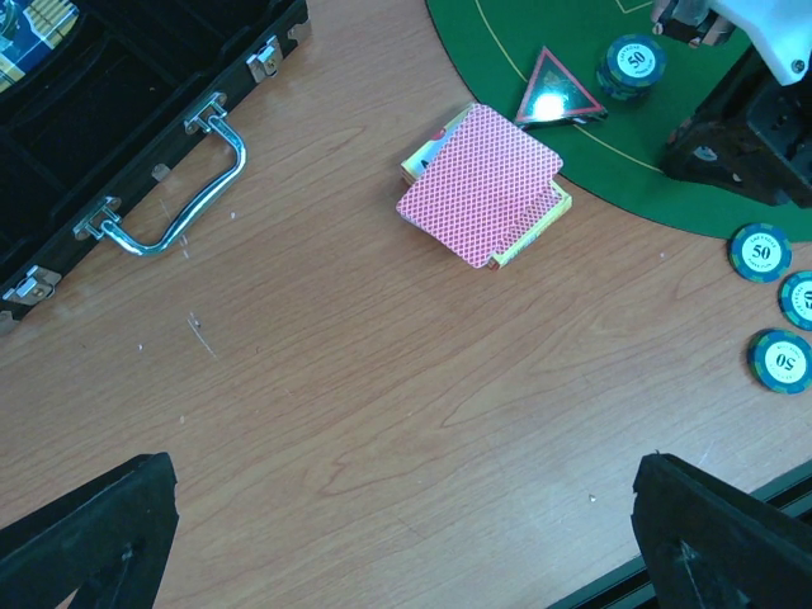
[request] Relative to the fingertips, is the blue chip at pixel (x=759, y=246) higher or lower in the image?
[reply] The blue chip at pixel (x=759, y=246) is higher in the image.
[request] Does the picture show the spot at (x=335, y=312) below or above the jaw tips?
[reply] The spot at (x=335, y=312) appears above the jaw tips in the picture.
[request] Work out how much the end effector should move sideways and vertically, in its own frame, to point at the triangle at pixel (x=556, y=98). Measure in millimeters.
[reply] It's 103 millimeters right and 59 millimeters up in the gripper's frame.
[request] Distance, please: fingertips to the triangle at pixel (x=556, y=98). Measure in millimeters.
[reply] Around 315 millimeters to the triangle at pixel (x=556, y=98).
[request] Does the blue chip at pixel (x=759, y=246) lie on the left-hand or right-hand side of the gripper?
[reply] It's right for the blue chip at pixel (x=759, y=246).
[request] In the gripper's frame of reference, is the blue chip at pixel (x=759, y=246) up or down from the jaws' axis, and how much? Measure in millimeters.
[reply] Go 29 millimeters down.
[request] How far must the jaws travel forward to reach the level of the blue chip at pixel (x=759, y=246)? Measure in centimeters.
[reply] Around 24.1 centimeters forward.
